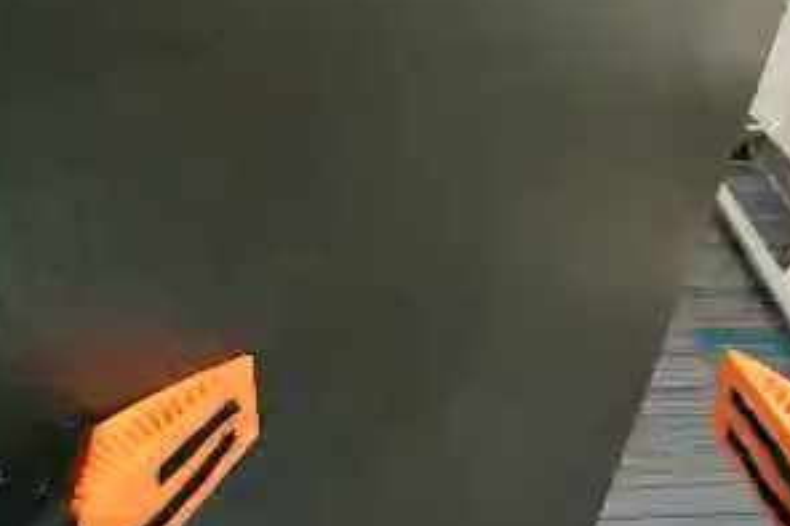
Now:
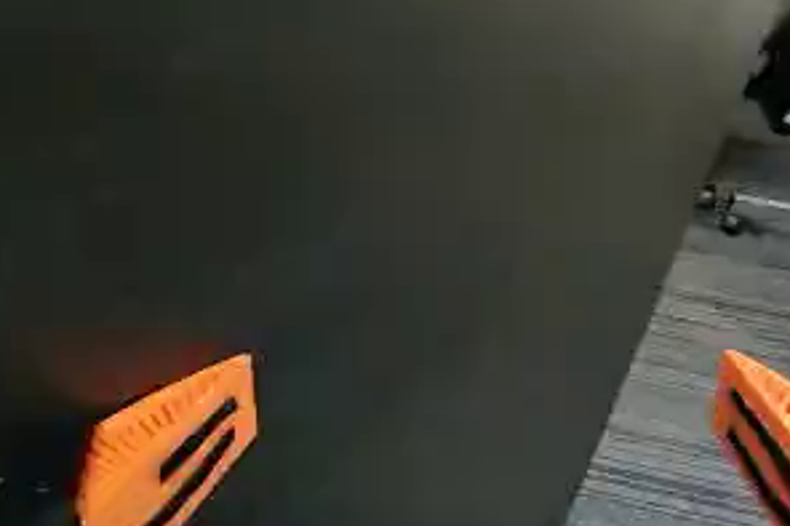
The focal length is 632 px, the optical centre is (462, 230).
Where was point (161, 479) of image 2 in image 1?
on the gripper
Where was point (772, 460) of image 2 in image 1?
on the gripper
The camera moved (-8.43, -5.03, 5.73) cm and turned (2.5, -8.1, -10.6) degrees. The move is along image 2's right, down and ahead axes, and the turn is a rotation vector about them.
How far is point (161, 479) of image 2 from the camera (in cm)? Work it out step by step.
Same point in image 1: it moves with the camera, so can't triangulate
Depth by eye ≈ 14.5 cm
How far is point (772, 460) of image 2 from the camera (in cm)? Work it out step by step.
Same point in image 1: it moves with the camera, so can't triangulate
Depth by eye ≈ 14.7 cm
